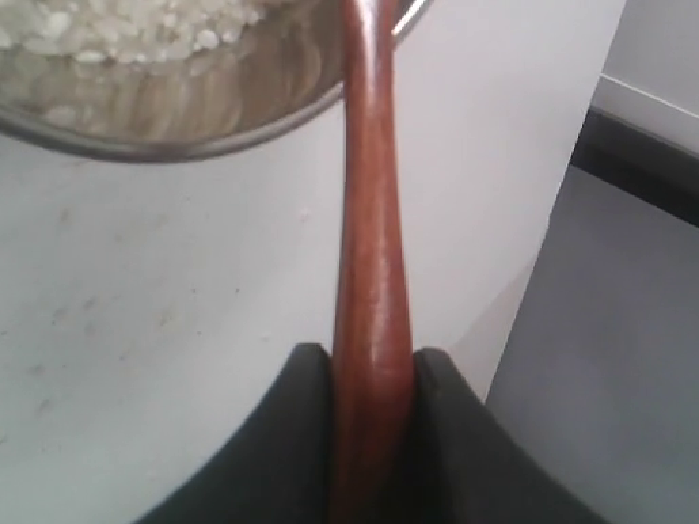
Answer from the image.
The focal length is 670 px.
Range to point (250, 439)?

approx. 3.4 inches

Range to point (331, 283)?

approx. 13.1 inches

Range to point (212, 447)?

approx. 12.4 inches

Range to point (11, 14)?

approx. 5.8 inches

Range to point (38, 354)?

approx. 8.0 inches

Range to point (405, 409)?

approx. 4.0 inches

